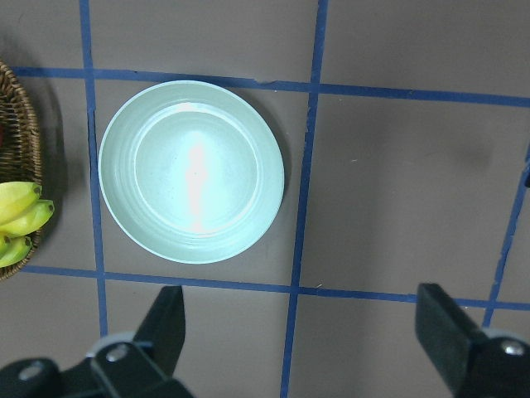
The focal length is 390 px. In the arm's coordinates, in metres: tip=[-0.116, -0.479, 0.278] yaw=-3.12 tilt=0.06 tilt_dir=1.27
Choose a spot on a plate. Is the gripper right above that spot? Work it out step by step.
Plate: pixel (190, 166)
Spot straight below the gripper: (292, 167)
Gap right in the picture ≈ -0.110 m
Gap up in the picture ≈ 0.003 m
Picture right, in the arm's axes = (cos(yaw), sin(yaw)) = (cos(-3.12), sin(-3.12)) = (-1.000, -0.022)
Picture up, in the arm's axes = (-sin(yaw), cos(yaw)) = (0.022, -1.000)
Move = gap right × picture right + gap up × picture up = -0.110 × (-1.000, -0.022) + 0.003 × (0.022, -1.000) = (0.110, -0.001) m
Goal = tip + move = (-0.116, -0.479) + (0.110, -0.001) = (-0.006, -0.480) m
Distance to move = √(0.110² + (-0.001)²) = 0.110 m
Lined up (within 0.02 m)? 0.110 ≥ 0.02, so no
